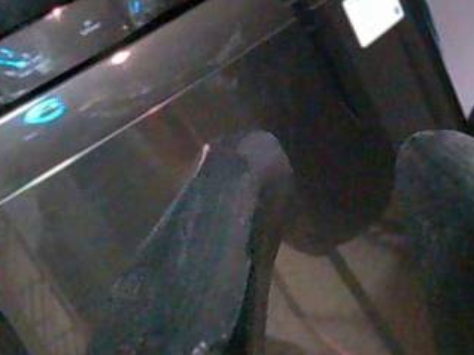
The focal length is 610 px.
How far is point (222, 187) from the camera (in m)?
0.078
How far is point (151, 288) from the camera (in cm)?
6.6
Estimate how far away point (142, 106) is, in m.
0.433
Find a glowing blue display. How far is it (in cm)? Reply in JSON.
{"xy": [49, 109], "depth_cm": 41.2}
